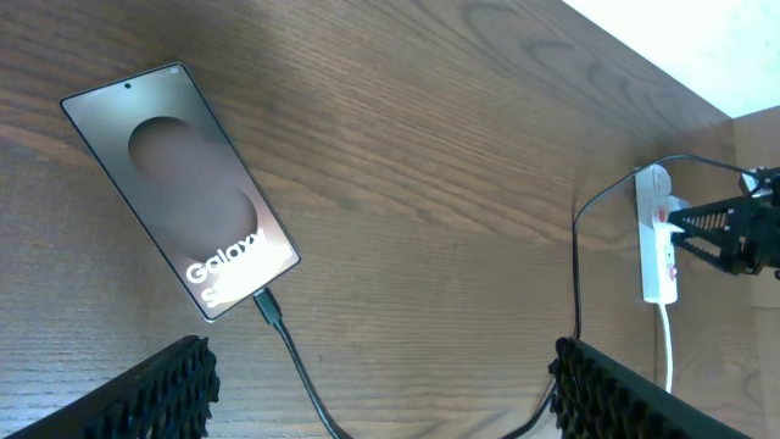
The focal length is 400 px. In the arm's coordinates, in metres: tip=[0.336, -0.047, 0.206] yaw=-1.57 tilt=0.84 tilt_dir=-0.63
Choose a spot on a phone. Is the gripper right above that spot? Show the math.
Phone: at (144, 122)
Where the gripper would land: (222, 316)
Error right in the picture ≈ -0.060 m
Error up in the picture ≈ 0.123 m
Picture right, in the arm's axes = (cos(yaw), sin(yaw)) = (cos(-1.57), sin(-1.57)) = (0.001, -1.000)
Picture up, in the arm's axes = (-sin(yaw), cos(yaw)) = (1.000, 0.001)
Move = error right * picture right + error up * picture up = -0.060 * (0.001, -1.000) + 0.123 * (1.000, 0.001) = (0.123, 0.060) m
Goal = tip + move = (0.336, -0.047) + (0.123, 0.060) = (0.459, 0.013) m
Length of the move = sqrt(0.123^2 + 0.060^2) = 0.137 m
Lined up (within 0.02 m)? 0.137 >= 0.02, so no
